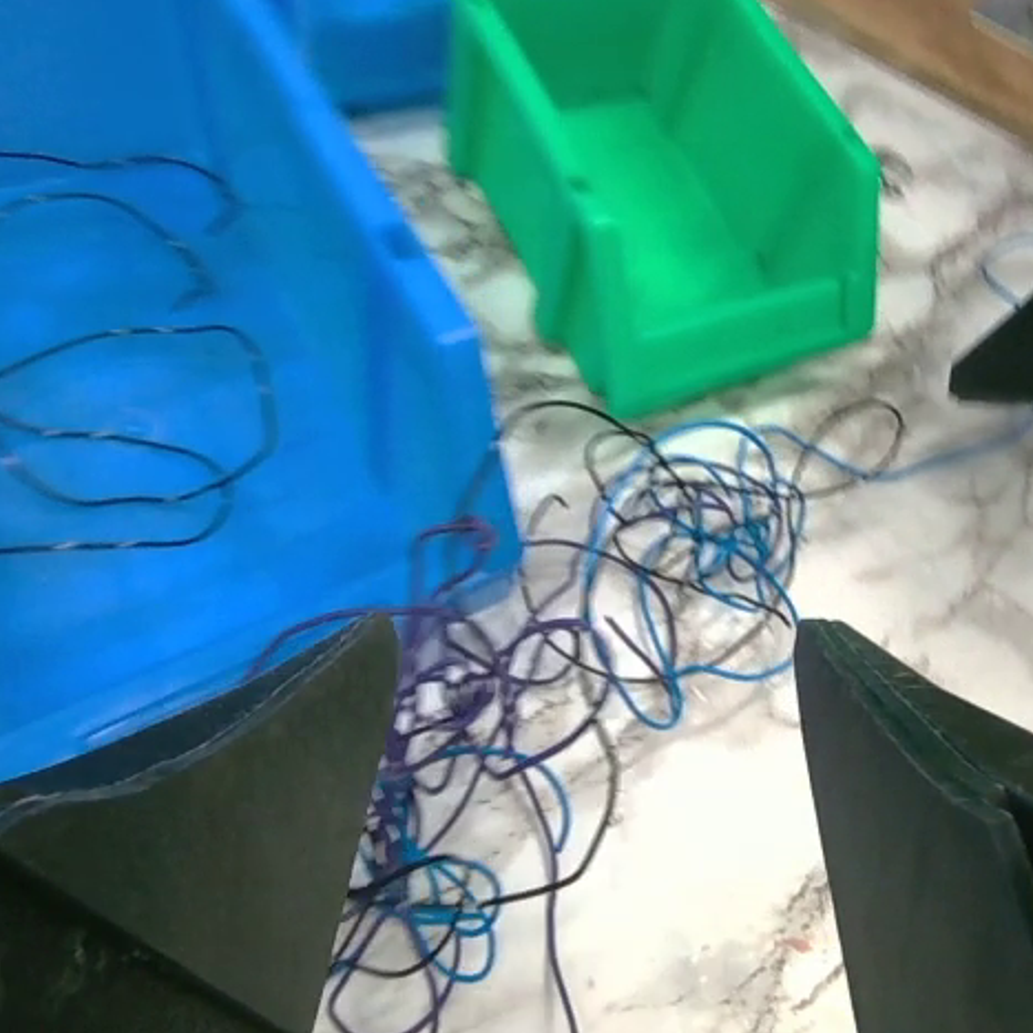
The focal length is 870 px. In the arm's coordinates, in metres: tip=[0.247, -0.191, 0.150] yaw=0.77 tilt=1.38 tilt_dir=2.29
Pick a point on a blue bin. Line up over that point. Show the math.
Blue bin: at (60, 651)
Going straight down, the gripper lands at: (510, 800)
Offset right in the image: about -0.133 m
Offset up in the image: about 0.034 m
Image right, in the arm's axes = (cos(yaw), sin(yaw)) = (cos(0.77), sin(0.77)) = (0.718, 0.696)
Image up, in the arm's axes = (-sin(yaw), cos(yaw)) = (-0.696, 0.718)
Move = offset right * image right + offset up * image up = -0.133 * (0.718, 0.696) + 0.034 * (-0.696, 0.718) = (-0.119, -0.068) m
New position = tip + move = (0.247, -0.191) + (-0.119, -0.068) = (0.128, -0.259) m
Length of the move = sqrt((-0.119)^2 + (-0.068)^2) = 0.137 m
Lined up before the move (within 0.02 m)? 0.137 >= 0.02, so no
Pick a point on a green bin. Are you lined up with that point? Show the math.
Green bin: at (680, 186)
Going straight down, the gripper lands at: (510, 800)
Offset right in the image: about 0.057 m
Offset up in the image: about 0.271 m
Image right, in the arm's axes = (cos(yaw), sin(yaw)) = (cos(0.77), sin(0.77)) = (0.718, 0.696)
Image up, in the arm's axes = (-sin(yaw), cos(yaw)) = (-0.696, 0.718)
Move = offset right * image right + offset up * image up = 0.057 * (0.718, 0.696) + 0.271 * (-0.696, 0.718) = (-0.148, 0.234) m
New position = tip + move = (0.247, -0.191) + (-0.148, 0.234) = (0.099, 0.043) m
Length of the move = sqrt((-0.148)^2 + 0.234^2) = 0.277 m
Lined up (within 0.02 m)? 0.277 >= 0.02, so no
